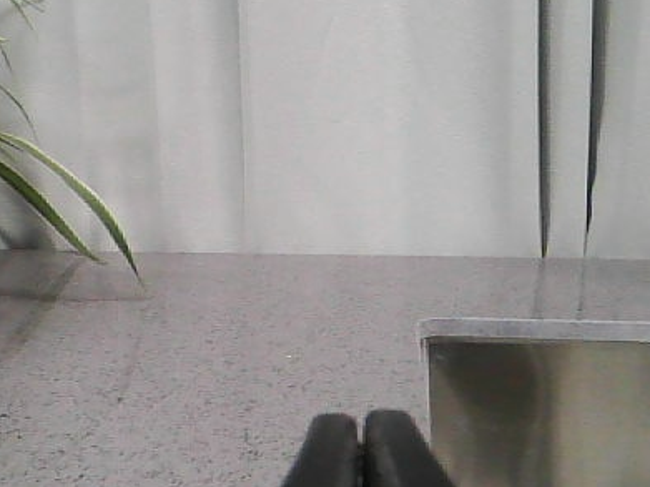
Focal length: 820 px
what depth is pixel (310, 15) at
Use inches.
28.3 in.
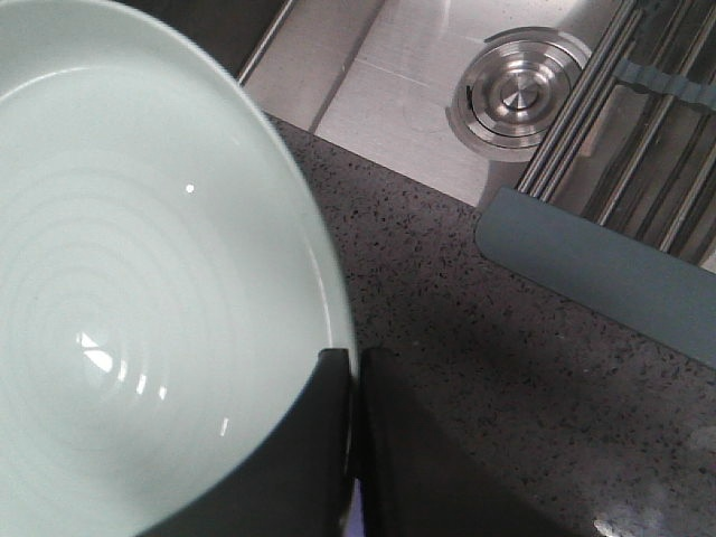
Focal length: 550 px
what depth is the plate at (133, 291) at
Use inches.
5.8 in.
